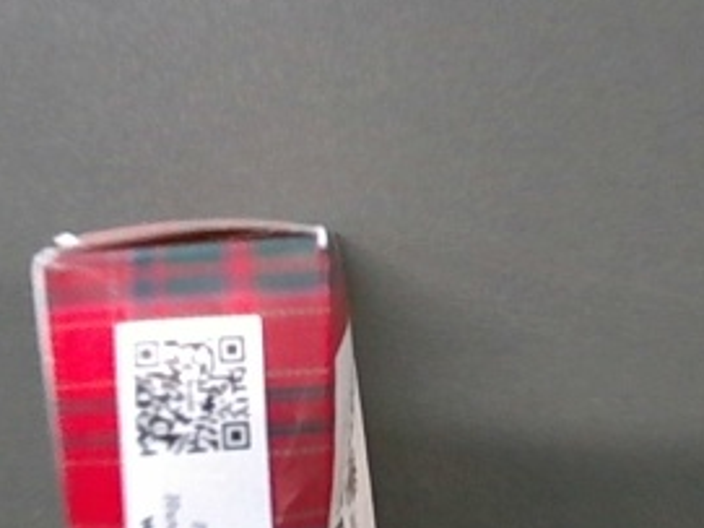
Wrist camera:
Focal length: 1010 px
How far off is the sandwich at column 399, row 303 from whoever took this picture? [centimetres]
Sandwich not found.
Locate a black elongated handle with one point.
No black elongated handle in this image.
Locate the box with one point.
column 227, row 518
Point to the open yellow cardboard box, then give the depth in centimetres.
Open yellow cardboard box not visible.
